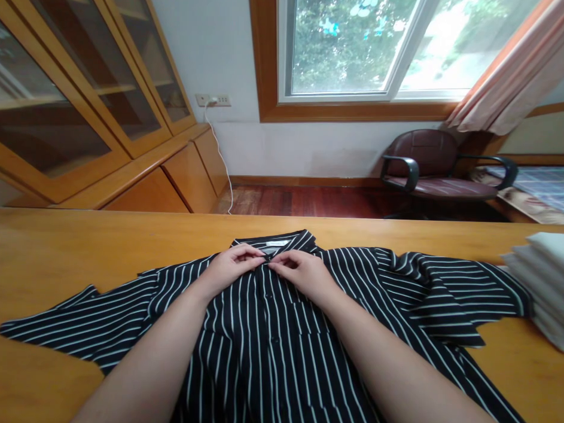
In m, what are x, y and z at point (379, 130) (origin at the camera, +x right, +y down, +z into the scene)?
(0.717, -0.805, 1.441)

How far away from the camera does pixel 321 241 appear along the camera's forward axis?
0.441 meters

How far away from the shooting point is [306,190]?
1.783 meters

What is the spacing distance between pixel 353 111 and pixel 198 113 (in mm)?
1099

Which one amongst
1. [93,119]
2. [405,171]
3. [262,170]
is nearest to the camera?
[93,119]

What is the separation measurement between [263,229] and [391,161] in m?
1.375

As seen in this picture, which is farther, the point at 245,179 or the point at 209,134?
the point at 245,179

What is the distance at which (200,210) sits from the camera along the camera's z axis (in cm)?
129.9

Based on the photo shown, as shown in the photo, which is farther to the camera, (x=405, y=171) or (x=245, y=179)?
(x=245, y=179)

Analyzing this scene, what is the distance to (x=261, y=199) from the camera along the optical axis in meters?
1.681

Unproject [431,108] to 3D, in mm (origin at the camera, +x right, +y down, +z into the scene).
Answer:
(1016, -940, 1346)

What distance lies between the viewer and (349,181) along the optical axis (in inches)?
71.72

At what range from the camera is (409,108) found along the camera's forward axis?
1.340 metres

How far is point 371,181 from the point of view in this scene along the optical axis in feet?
6.149

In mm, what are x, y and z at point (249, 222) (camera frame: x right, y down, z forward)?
(-90, 40, 501)

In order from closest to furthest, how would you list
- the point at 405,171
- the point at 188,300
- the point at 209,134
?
the point at 188,300
the point at 209,134
the point at 405,171

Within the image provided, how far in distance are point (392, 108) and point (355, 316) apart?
5.559ft

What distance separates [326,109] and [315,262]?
1.472 metres

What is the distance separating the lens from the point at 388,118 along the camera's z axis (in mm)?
1382

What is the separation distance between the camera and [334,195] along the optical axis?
1756 mm

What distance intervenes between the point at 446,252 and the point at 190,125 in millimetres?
1613

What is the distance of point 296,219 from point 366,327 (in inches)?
12.67

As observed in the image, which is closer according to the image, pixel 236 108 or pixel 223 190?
pixel 236 108
